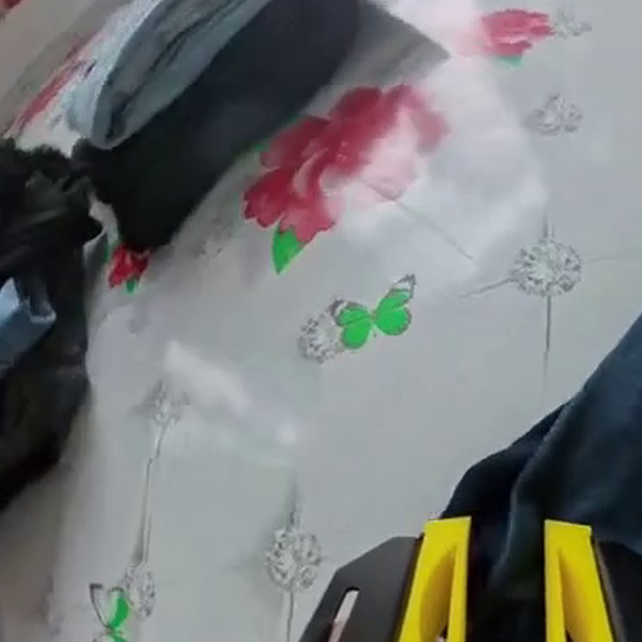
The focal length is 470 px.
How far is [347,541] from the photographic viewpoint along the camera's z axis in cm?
18.3

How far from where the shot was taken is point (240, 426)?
0.239 meters

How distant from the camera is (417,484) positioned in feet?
0.589

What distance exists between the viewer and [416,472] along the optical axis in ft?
0.598

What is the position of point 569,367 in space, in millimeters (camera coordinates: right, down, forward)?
(97, 14, 172)

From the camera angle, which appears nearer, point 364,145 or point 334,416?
point 334,416

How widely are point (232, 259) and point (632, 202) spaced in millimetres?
218

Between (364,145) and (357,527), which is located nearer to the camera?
(357,527)

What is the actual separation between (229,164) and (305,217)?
100 mm

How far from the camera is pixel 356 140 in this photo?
0.985 ft

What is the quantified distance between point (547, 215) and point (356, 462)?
0.144 metres

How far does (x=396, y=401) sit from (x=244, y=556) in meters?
0.101

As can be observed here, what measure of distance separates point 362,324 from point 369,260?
0.117 ft

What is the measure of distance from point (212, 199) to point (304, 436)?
0.199 m

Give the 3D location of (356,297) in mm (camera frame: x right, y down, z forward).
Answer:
(17, -11, 239)

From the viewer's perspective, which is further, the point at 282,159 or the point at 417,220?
the point at 282,159

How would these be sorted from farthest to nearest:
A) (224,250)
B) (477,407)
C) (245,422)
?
(224,250)
(245,422)
(477,407)

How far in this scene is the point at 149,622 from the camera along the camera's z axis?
0.221 meters

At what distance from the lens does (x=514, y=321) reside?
193 mm

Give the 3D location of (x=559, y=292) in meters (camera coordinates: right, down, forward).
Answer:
(0.098, -0.017, 0.190)

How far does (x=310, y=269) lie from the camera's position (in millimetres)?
263

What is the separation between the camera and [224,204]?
0.334 metres

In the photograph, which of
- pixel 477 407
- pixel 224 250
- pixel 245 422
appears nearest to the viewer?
pixel 477 407
